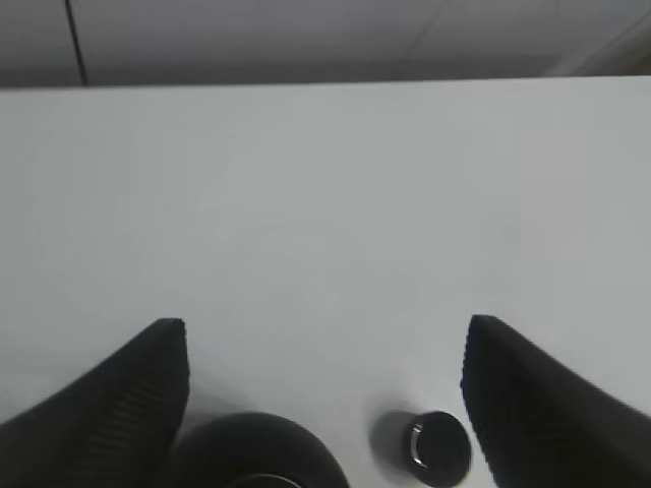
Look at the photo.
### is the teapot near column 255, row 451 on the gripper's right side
Nope

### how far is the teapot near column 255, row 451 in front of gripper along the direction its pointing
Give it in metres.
0.118m

